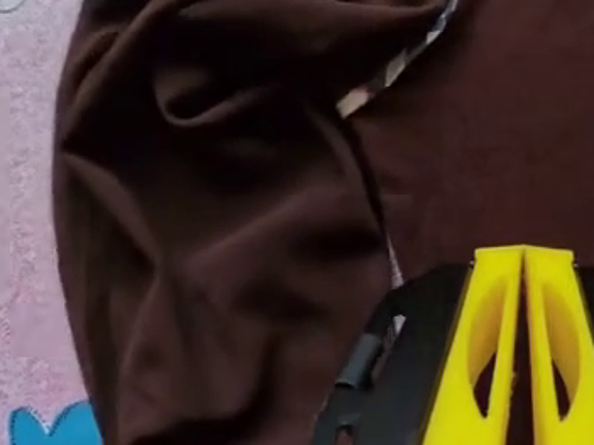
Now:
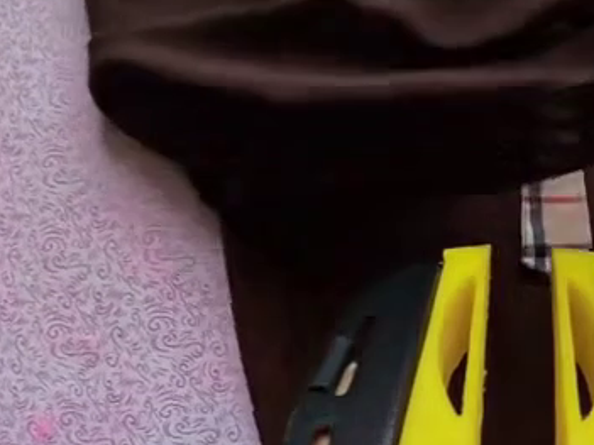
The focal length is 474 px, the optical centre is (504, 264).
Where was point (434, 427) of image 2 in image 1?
moved
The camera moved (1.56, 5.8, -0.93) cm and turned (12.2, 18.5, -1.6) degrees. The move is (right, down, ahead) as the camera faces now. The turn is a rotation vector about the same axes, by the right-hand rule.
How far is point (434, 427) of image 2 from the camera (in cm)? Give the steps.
In image 1: it moved, so can't triangulate
Depth by eye ≈ 7.8 cm
